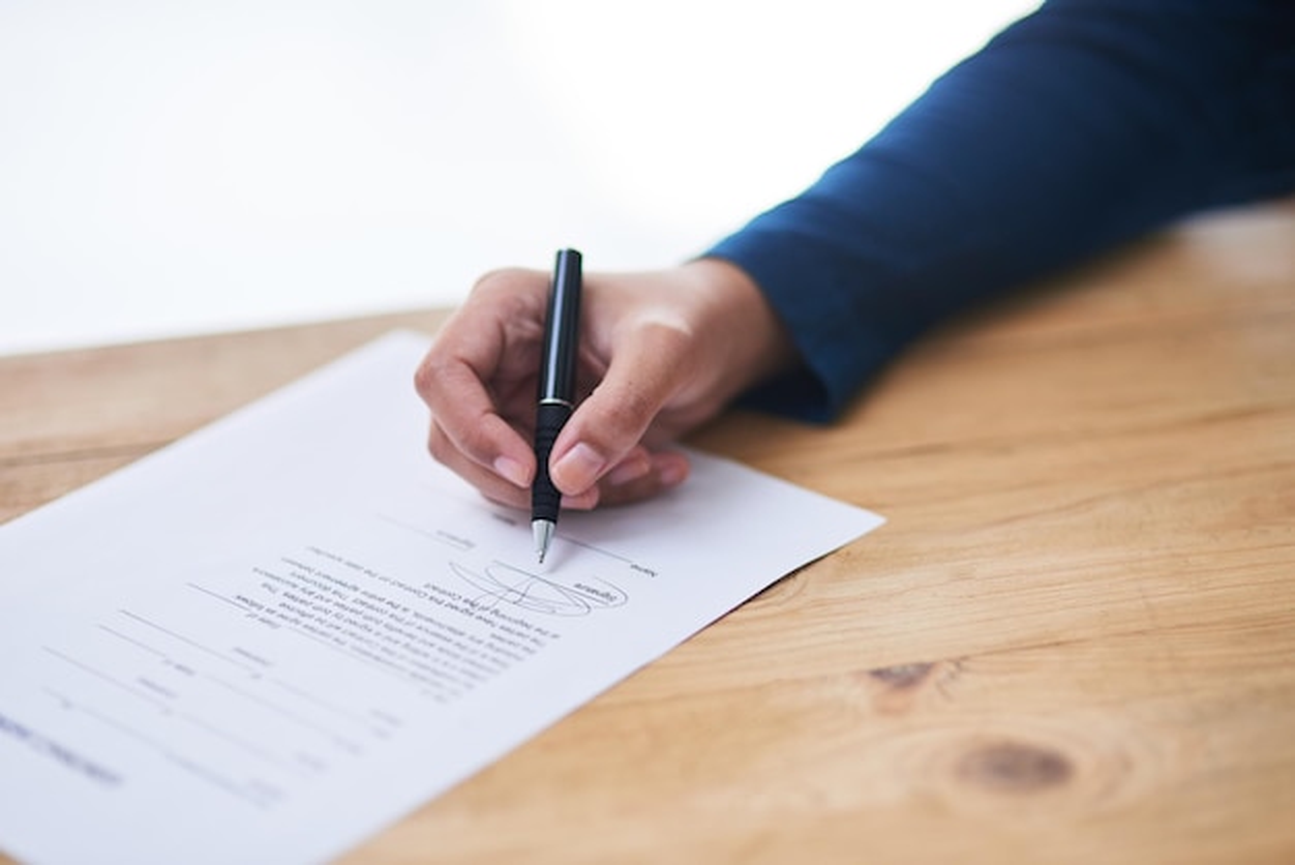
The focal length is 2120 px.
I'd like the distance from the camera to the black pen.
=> 0.774 m
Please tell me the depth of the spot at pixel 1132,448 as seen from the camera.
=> 0.803 m
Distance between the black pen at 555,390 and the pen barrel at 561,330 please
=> 0.031 m
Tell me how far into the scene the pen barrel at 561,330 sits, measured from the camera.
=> 0.795 m
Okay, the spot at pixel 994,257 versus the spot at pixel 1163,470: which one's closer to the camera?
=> the spot at pixel 1163,470
